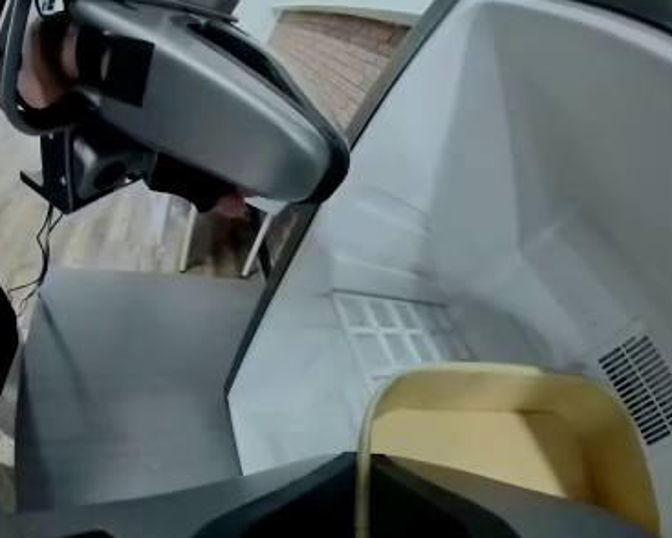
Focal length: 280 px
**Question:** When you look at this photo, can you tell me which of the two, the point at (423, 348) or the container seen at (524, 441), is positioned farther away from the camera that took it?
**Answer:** The point at (423, 348).

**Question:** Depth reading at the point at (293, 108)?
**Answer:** 7.7 centimeters.

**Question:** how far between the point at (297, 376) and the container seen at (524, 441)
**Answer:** 18.6 centimeters.

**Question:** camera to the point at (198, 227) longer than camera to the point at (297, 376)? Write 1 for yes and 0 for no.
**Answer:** 1

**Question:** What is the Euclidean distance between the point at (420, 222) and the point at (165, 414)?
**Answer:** 38.1 centimeters.

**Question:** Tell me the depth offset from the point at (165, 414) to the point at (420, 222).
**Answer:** -12.1 centimeters.

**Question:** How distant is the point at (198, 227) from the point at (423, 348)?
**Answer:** 172.2 centimeters.

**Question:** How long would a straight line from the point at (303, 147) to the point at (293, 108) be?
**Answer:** 1.5 centimeters.

